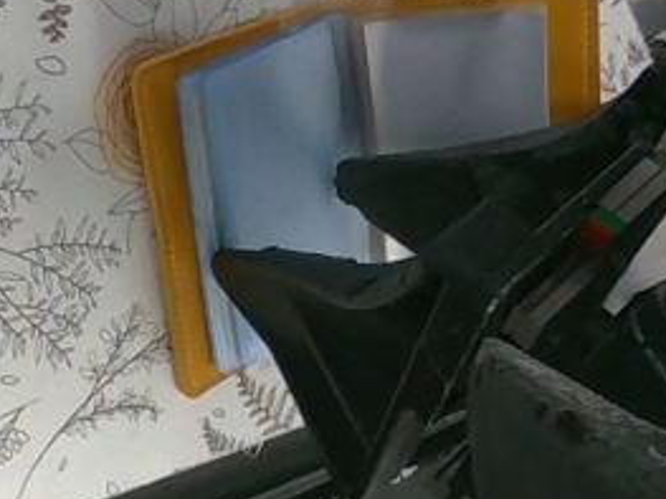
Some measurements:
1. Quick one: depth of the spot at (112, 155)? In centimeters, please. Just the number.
29.2
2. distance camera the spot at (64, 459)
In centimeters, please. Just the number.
30.2
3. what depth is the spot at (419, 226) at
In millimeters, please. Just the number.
326
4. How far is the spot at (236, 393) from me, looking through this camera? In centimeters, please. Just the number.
34.7
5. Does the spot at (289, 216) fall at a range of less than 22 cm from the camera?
No.
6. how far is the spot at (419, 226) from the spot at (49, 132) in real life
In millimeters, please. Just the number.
112
